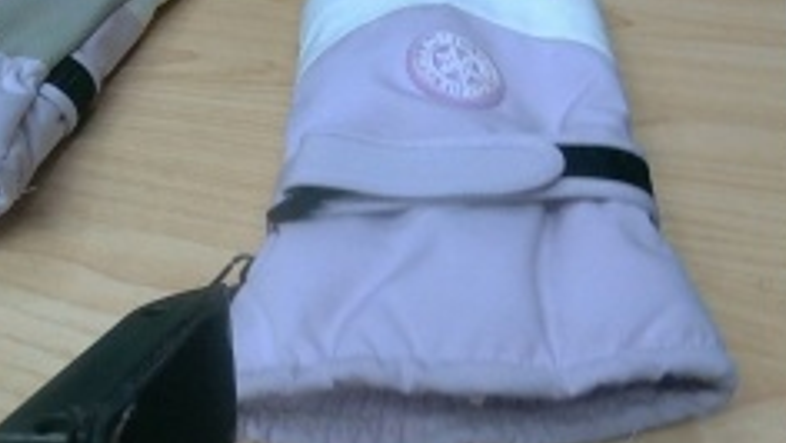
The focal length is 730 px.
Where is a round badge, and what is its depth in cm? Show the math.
Location: (454, 71)
Edge pixels: (410, 51), (499, 87)
Span in the image = sqrt((499 - 410)^2 + (87 - 51)^2) = 96 px
True span: about 2.8 cm
Distance = focal length * true span / span in the image = 730 * 2.8 / 96 = 21.3 cm
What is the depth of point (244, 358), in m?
0.158
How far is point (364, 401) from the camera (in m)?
0.158
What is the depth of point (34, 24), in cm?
25.3
